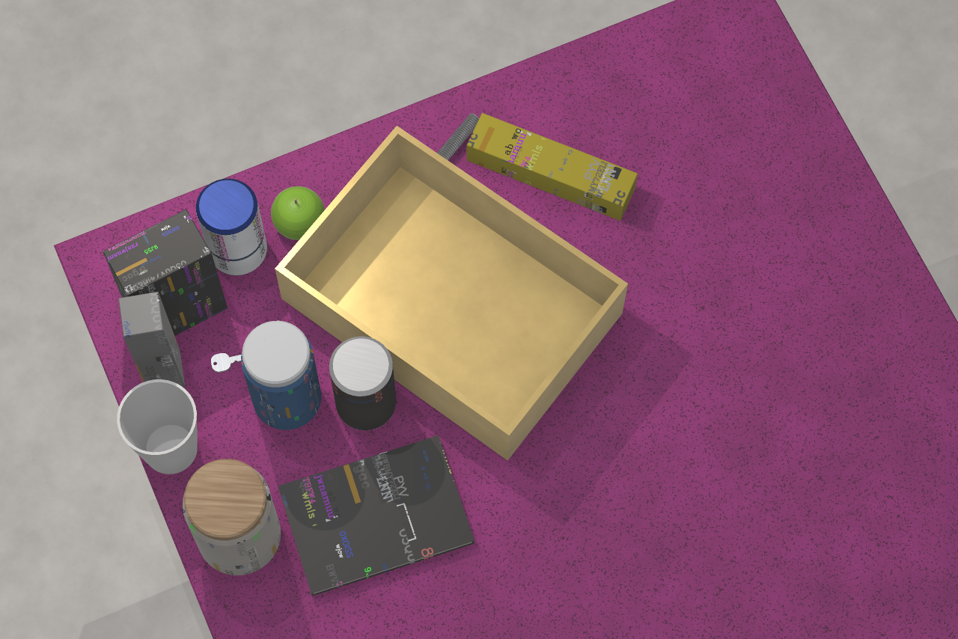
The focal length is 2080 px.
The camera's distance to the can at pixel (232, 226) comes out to 7.3 feet.
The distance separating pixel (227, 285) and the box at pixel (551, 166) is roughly 1.3 feet.
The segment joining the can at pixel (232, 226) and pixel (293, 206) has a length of 0.3 feet.
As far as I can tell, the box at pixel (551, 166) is 7.6 feet from the camera.
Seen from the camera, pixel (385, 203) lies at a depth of 7.7 feet.
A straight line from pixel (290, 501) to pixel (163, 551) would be 2.7 feet long.
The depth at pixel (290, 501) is 7.3 feet.
